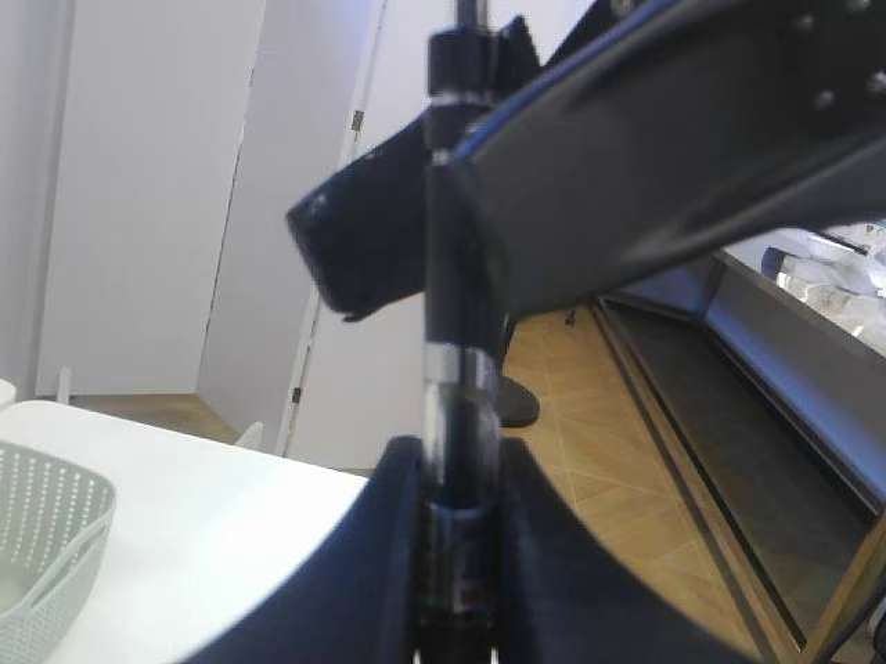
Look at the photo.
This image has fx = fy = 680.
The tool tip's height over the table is 32.1 cm.
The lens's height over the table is 38.6 cm.
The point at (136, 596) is 0.0 cm above the table.
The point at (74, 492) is 7.4 cm above the table.
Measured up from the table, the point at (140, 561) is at 0.0 cm.
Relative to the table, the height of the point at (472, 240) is 37.0 cm.
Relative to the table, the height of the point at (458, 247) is 36.9 cm.
